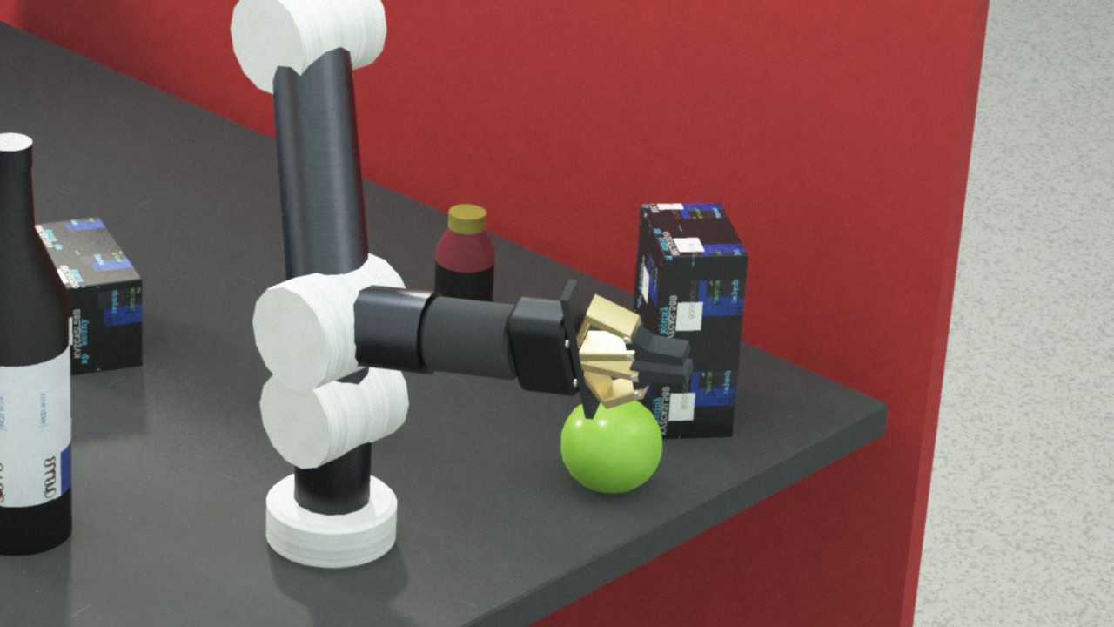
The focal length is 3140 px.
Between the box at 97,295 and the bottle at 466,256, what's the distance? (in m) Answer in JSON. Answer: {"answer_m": 0.30}
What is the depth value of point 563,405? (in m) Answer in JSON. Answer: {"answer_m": 2.47}
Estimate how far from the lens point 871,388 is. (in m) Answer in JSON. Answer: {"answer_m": 2.56}
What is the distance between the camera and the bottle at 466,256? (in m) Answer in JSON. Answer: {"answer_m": 2.53}
